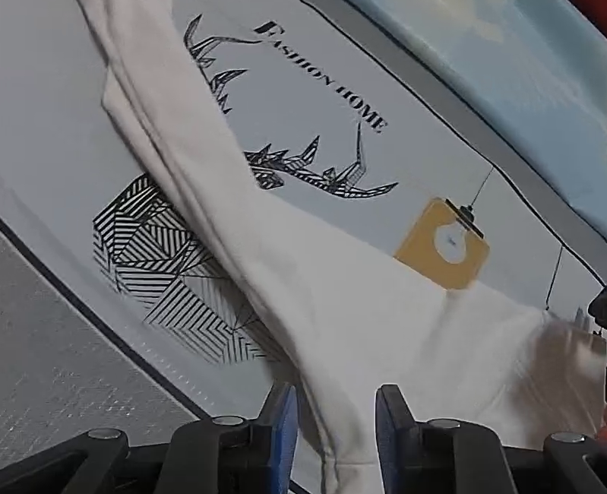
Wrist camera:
From the camera, how far is the point at 352,169, in inches? Just the number. Answer: 15
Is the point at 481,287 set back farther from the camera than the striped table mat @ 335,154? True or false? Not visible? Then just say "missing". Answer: missing
How far off is the white garment @ 220,179 from whoever took this picture, in inches? Just the number. Not visible? Then just say "missing". Answer: 12
Find a printed mat and give the pixel. Not visible? Then just say "missing". Answer: 0,58
